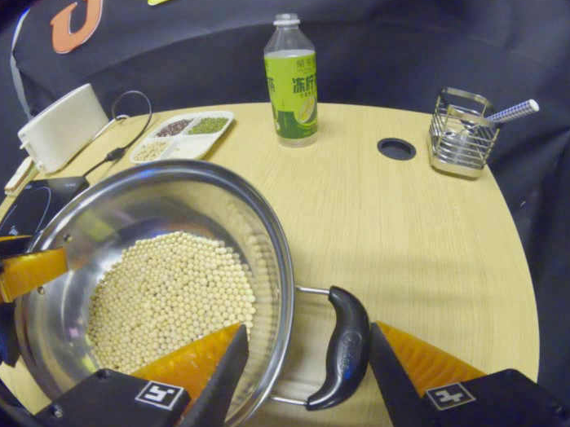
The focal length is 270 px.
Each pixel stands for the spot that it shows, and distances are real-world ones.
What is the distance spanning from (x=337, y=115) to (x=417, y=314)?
0.38m

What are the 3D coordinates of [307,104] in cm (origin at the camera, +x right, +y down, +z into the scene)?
(2.6, -16.0, 31.0)

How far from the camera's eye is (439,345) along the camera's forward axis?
153 millimetres

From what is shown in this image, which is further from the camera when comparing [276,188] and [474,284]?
[276,188]

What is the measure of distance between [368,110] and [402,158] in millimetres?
176

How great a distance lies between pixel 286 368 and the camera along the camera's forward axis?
0.531ft

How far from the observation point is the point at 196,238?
0.24 metres

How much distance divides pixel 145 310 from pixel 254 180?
0.685 feet

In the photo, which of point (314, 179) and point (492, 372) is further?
point (314, 179)

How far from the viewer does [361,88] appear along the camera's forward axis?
510mm

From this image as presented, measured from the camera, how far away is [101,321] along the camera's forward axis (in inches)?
7.55

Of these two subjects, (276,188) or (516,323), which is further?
(276,188)

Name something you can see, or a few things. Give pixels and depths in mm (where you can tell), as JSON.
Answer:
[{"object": "table", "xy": [402, 231], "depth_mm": 237}, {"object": "wire holder", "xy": [461, 133]}, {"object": "pot", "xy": [108, 214], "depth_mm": 228}, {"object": "green bottle", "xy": [291, 92], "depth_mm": 291}]

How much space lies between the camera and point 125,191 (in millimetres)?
225

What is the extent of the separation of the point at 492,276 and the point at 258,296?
8.54 inches

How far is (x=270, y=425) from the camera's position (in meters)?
0.13

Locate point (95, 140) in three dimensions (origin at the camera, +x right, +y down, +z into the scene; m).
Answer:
(-0.480, -0.214, 0.504)

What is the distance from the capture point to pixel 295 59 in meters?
0.26
